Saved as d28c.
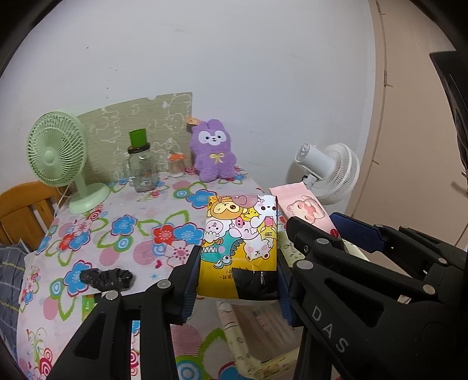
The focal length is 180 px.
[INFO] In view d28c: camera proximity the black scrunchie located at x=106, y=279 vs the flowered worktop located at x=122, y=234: black scrunchie
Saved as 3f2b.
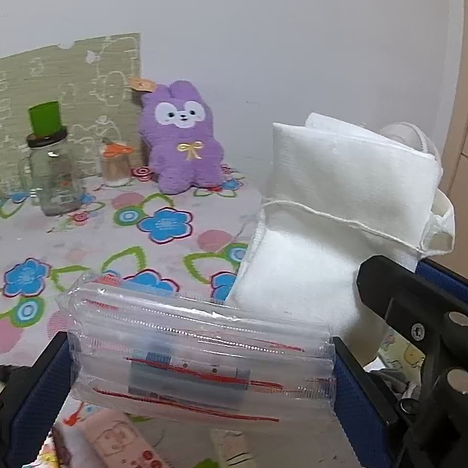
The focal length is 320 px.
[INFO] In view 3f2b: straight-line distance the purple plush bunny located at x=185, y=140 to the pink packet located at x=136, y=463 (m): 0.476
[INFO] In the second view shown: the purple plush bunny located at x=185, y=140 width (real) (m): 0.126
